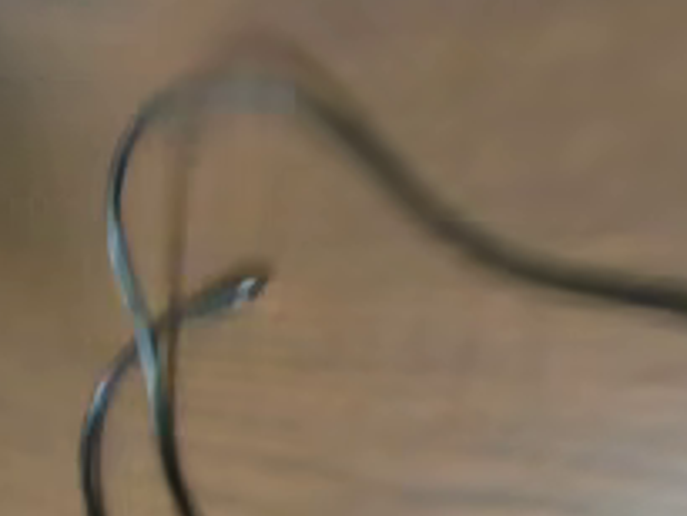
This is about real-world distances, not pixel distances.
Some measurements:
[request] How far off is point (433, 417) from point (206, 336)?
[reply] 9.7 cm
[request] Report the point-to-point distance between point (102, 239) and point (534, 129).
[reply] 18.2 cm
[request] Compared with point (206, 336), is point (665, 125) farther from the camera? Return a boolean.
[reply] False
